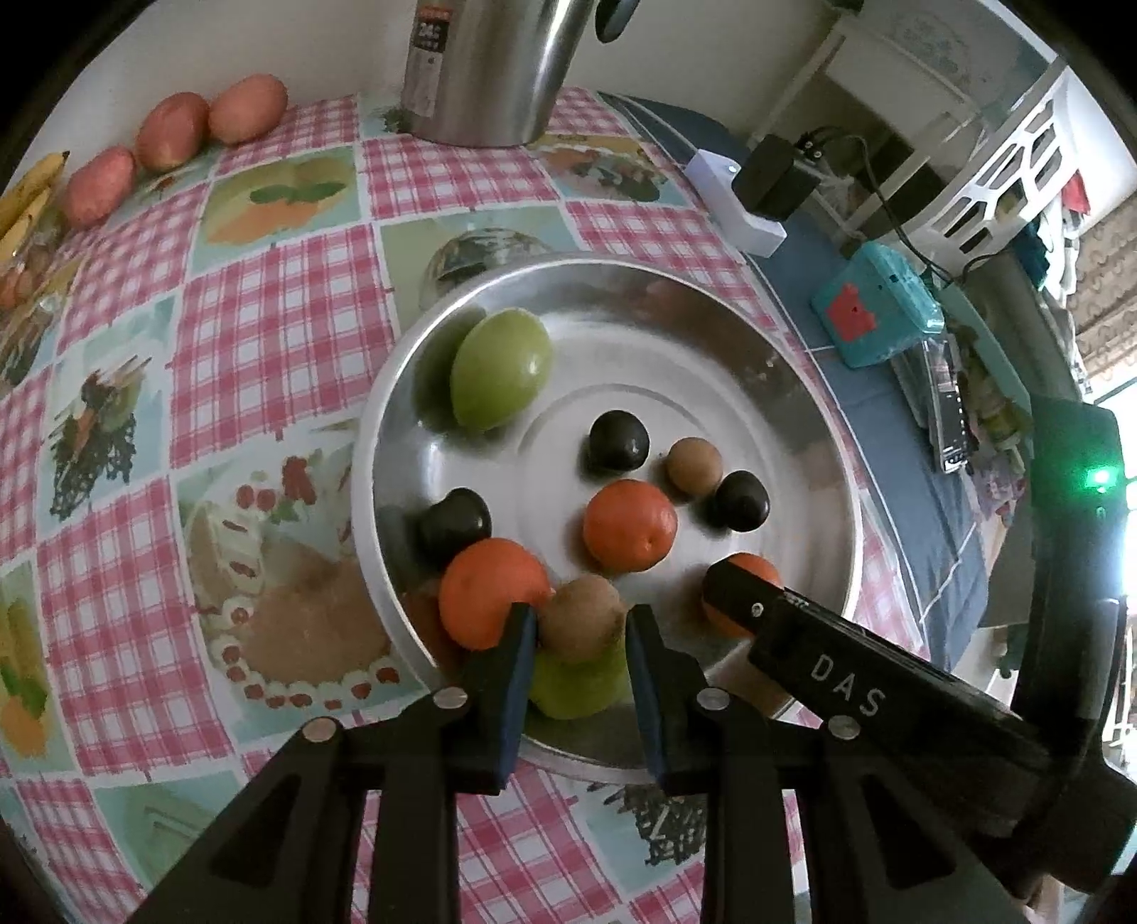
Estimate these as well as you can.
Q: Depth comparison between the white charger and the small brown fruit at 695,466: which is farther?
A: The white charger sits farther back.
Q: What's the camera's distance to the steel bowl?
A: The camera is 214mm from the steel bowl.
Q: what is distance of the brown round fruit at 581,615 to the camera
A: Close to 120mm.
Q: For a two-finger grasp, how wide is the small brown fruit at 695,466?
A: Probably around 27mm.
